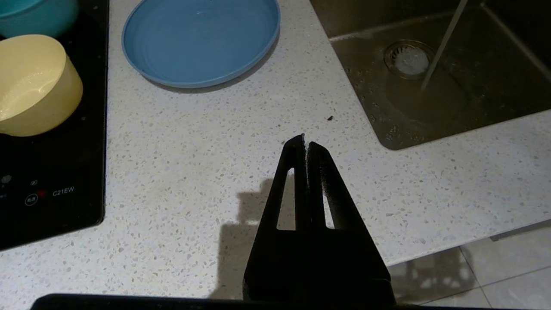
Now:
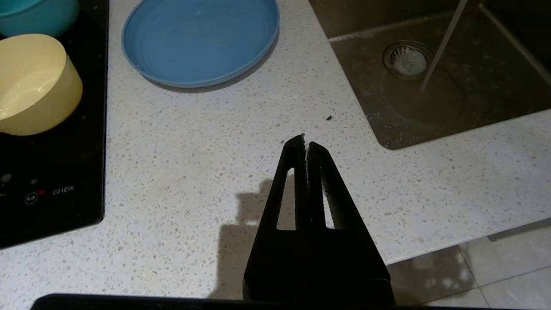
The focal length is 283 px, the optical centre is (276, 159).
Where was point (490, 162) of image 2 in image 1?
[493, 163]
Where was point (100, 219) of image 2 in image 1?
[101, 220]
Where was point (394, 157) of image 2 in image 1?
[395, 157]
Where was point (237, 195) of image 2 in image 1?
[238, 196]
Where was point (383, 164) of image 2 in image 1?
[385, 164]
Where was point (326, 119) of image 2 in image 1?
[327, 120]
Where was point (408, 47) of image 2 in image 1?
[409, 46]
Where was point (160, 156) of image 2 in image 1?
[160, 157]
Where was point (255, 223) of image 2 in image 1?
[256, 223]
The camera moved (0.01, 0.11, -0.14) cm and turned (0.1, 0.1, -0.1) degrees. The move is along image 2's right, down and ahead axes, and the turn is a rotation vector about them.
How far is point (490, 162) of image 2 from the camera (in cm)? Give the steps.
Match in image 1: (493, 163)
Lens distortion: small
With the camera's turn undone = (493, 163) rotated by (-0.1, -0.1, 0.1) degrees = (492, 164)
Disparity in x = 492 - 490 = 2 px, too small to triangulate
Depth ≈ 27.8 cm
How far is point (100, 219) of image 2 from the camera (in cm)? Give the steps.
Match in image 1: (101, 220)
Lens distortion: small
With the camera's turn undone = (101, 220) rotated by (-0.1, -0.1, 0.1) degrees = (100, 220)
Disparity in y = 220 - 219 = 1 px, too small to triangulate
Depth ≈ 27.9 cm
